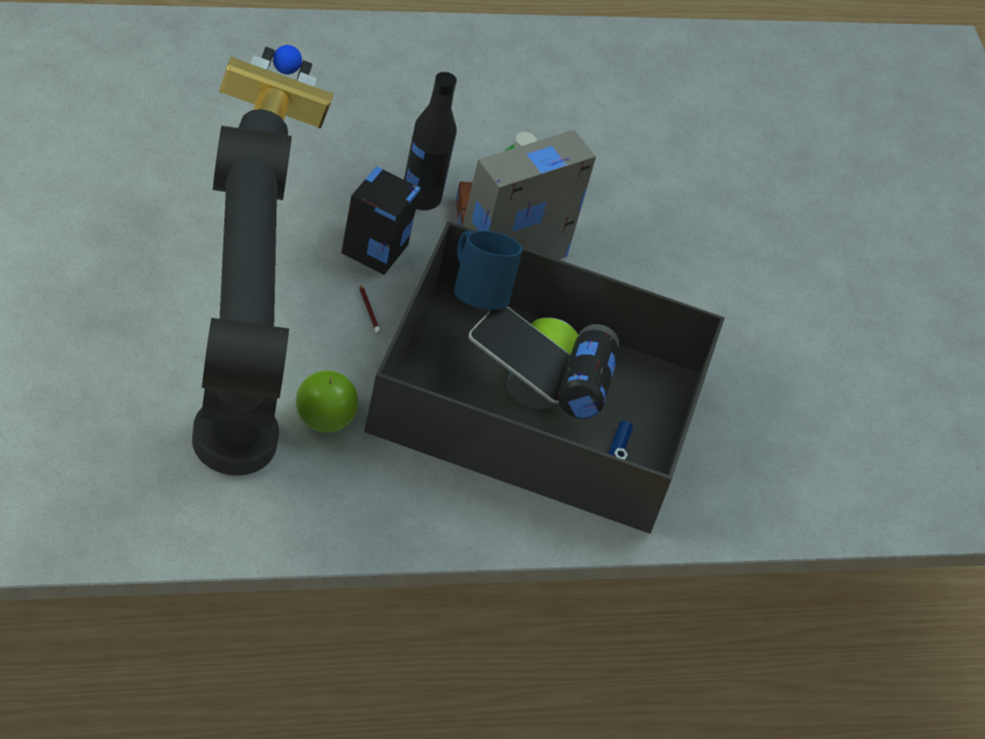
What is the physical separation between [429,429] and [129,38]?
861 mm

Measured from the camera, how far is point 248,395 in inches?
105.37

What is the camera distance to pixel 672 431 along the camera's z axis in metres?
3.05

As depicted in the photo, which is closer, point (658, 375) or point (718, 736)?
point (658, 375)

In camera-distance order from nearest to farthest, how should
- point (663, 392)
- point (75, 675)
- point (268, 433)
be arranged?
point (268, 433), point (663, 392), point (75, 675)

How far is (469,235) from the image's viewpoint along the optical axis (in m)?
2.99

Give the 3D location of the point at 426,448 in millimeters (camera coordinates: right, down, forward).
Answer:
(-87, 104, 2948)

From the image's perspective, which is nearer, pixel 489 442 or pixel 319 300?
pixel 489 442

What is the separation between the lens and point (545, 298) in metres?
3.11

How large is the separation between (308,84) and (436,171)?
26.6 centimetres

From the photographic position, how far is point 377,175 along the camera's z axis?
3.10m

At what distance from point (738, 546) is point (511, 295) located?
48.2cm

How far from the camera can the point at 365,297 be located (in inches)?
122.20

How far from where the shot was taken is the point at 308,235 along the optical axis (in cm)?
317.0

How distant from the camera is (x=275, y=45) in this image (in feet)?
11.18

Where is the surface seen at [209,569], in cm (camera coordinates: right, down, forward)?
(-35.1, 24.8, 278.4)

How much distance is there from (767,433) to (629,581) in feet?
2.31
